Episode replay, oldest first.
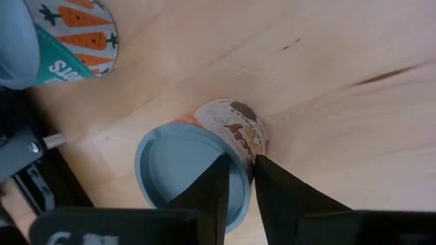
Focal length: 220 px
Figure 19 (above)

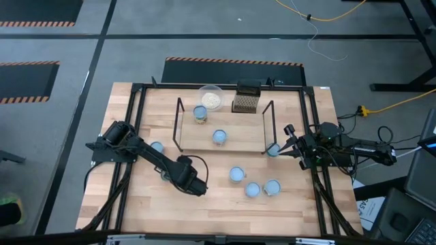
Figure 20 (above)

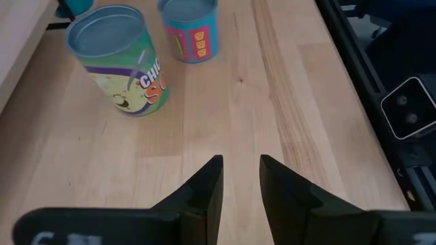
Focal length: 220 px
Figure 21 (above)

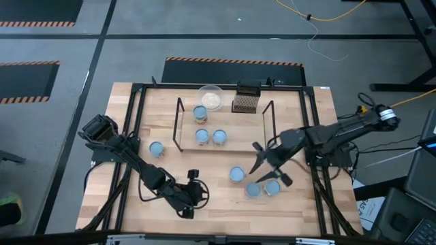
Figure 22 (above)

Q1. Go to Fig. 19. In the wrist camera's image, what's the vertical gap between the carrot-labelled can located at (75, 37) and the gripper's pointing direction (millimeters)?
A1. Up by 60 mm.

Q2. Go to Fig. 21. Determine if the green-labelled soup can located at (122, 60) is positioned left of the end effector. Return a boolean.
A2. True

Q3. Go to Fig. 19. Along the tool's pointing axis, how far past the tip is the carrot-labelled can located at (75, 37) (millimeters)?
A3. 52 mm.

